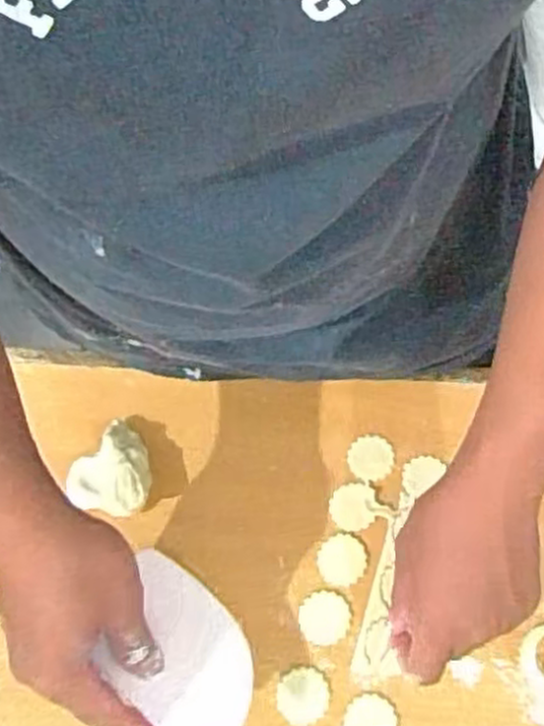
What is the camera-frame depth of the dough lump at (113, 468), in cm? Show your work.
Opposite edges: (117, 419), (117, 518)
Real span across the line of sight ~ 7.1 cm
Span in the image = 518 - 419 = 99 px
Focal length ~ 750 px
Depth = focal length * real span / span in the image = 750 * 7.1 / 99 = 53.8 cm
